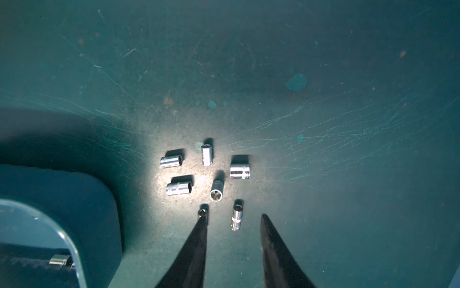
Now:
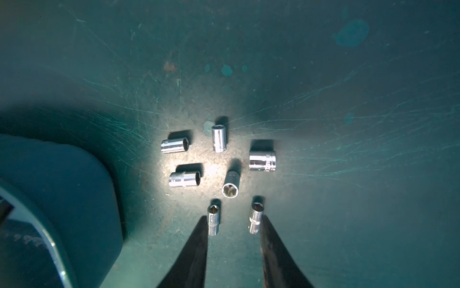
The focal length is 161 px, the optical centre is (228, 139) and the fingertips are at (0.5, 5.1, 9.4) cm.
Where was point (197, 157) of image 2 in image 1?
[189, 170]
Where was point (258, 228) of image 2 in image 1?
[240, 225]
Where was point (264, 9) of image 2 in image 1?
[238, 65]
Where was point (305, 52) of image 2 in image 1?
[267, 93]
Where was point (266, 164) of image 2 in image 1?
[243, 173]
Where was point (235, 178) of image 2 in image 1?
[220, 186]
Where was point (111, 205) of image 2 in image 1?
[114, 214]
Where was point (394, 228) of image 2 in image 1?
[340, 218]
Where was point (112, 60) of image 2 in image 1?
[121, 96]
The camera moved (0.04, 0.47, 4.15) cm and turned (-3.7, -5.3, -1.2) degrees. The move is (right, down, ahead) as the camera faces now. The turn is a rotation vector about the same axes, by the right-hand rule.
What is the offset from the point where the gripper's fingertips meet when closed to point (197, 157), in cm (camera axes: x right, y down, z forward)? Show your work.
Same point in image 1: (189, 170)
Lens distortion: small
With the camera's turn undone = (189, 170) rotated by (3.7, 5.3, 1.2) degrees = (204, 158)
Shift in x = 204 - 197 = 7 px, too small to triangulate
Depth ≈ 14.7 cm
Right of the camera = (x - centre x) × depth / focal length = (197 - 228) × 14.7 / 161 = -2.8 cm
Down from the camera = (y - centre y) × depth / focal length = (157 - 139) × 14.7 / 161 = 1.6 cm
From the fingertips = (right, down, depth) - fingertips = (-2.8, 1.6, 14.7) - (0.5, 5.1, 9.4) = (-3.3, -3.5, 5.3) cm
Between the fingers? no
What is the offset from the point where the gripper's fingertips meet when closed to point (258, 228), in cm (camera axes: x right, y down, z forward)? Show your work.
Same point in image 1: (240, 225)
Lens distortion: small
With the camera's turn undone = (240, 225) rotated by (3.7, 5.3, 1.2) degrees = (253, 213)
Shift in y = 213 - 228 = -15 px
Pixels from centre = 213 - 139 = 74 px
Depth = (focal length × move down - pixels from centre × move ahead) / shift = (161 × 0.47 - 74 × 4.15) / (-15) = (75.67 - 307.1) / (-15) = -231.43 / (-15) = 15.4 cm
Right of the camera ≈ 2.8 cm
Down from the camera ≈ 7.9 cm
From the fingertips = (right, down, depth) - fingertips = (2.8, 7.9, 15.4) - (0.5, 5.1, 9.4) = (2.3, 2.8, 6.0) cm
Between the fingers? no
